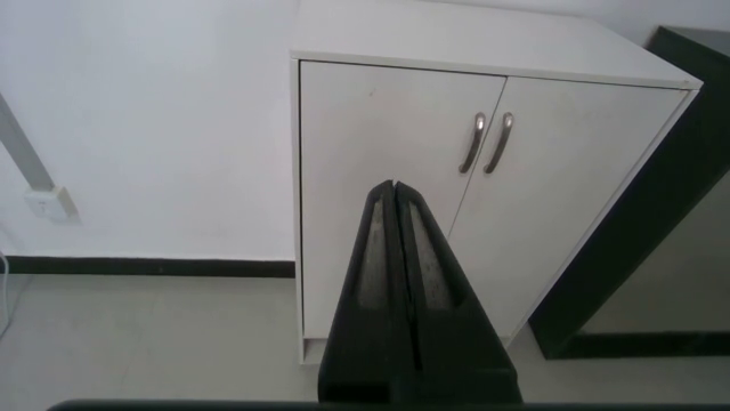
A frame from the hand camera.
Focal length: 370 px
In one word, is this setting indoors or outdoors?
Indoors
Which is farther away in this picture, the white cabinet at x=457, y=195 or the point at x=261, y=53?
The point at x=261, y=53.
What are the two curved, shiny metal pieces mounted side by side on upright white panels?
They are door handles.
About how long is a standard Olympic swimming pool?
50 metres
Find the distance between the point at x=65, y=130 and the camera.
69.7 cm.
Would you say the point at x=67, y=340 or the point at x=232, y=62 is farther from the camera?
The point at x=67, y=340.
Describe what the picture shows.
A black two-fingered gripper points toward a closed white two-door cabinet standing against a white wall on a pale floor.
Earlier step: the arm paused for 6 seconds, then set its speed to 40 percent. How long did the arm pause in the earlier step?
6 seconds
